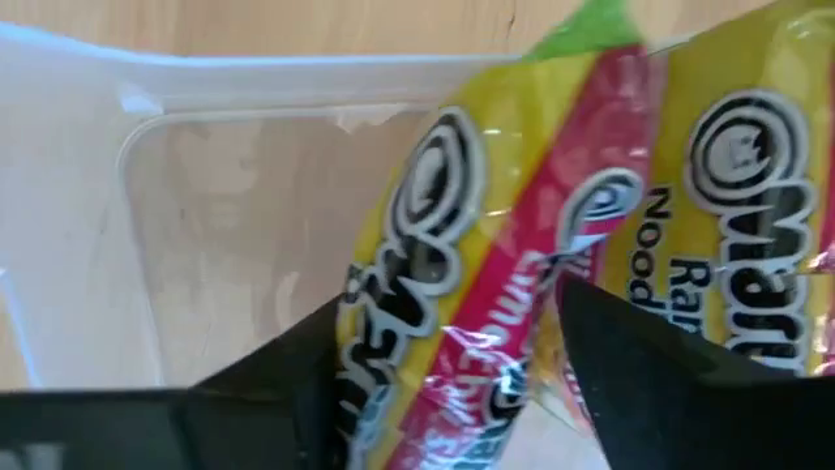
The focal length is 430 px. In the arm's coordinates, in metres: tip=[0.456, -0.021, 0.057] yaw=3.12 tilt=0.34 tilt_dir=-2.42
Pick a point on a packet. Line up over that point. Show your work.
Packet: pixel (517, 184)
Going straight down, the gripper lands at: (457, 305)
Error right in the image ≈ -0.005 m (measured in the arm's xy plane; from this camera angle, the point appears right of the landing spot)
Error up in the image ≈ 0.032 m
Image right, in the arm's axes = (cos(yaw), sin(yaw)) = (cos(3.12), sin(3.12)) = (-1.000, 0.022)
Image up, in the arm's axes = (-sin(yaw), cos(yaw)) = (-0.022, -1.000)
Move = error right × image right + error up × image up = -0.005 × (-1.000, 0.022) + 0.032 × (-0.022, -1.000) = (0.004, -0.032) m
Target = tip + move = (0.456, -0.021) + (0.004, -0.032) = (0.460, -0.053) m
Length of the move = √(0.004² + (-0.032)²) = 0.032 m
Already lined up (within 0.02 m)? 0.032 ≥ 0.02, so no
